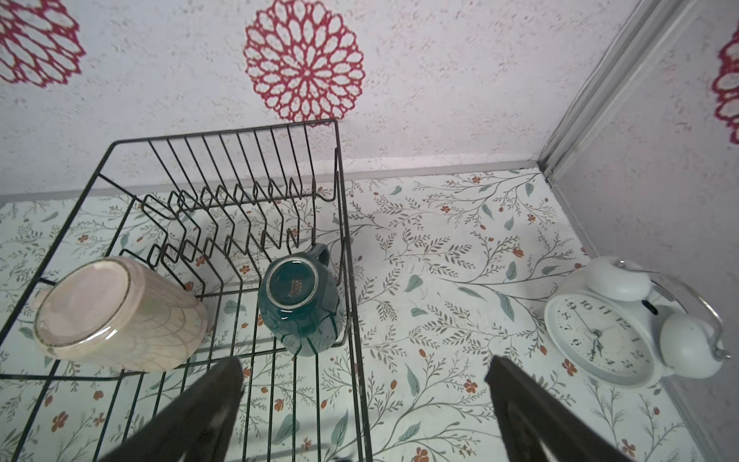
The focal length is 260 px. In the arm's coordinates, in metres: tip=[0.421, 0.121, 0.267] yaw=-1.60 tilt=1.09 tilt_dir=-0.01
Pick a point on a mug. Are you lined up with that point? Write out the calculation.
Mug: pixel (298, 292)
Where the gripper would land, going straight down: (373, 406)
Offset right in the picture ≈ -0.063 m
Offset up in the picture ≈ 0.074 m
Picture right, in the arm's axes = (cos(yaw), sin(yaw)) = (cos(-1.60), sin(-1.60)) = (-0.029, -1.000)
Picture up, in the arm's axes = (-sin(yaw), cos(yaw)) = (1.000, -0.029)
Move = offset right × picture right + offset up × picture up = -0.063 × (-0.029, -1.000) + 0.074 × (1.000, -0.029) = (0.076, 0.061) m
Target = tip + move = (0.421, 0.121) + (0.076, 0.061) = (0.497, 0.182) m
Length of the move = √(0.076² + 0.061²) = 0.097 m
Lined up (within 0.02 m)? 0.097 ≥ 0.02, so no
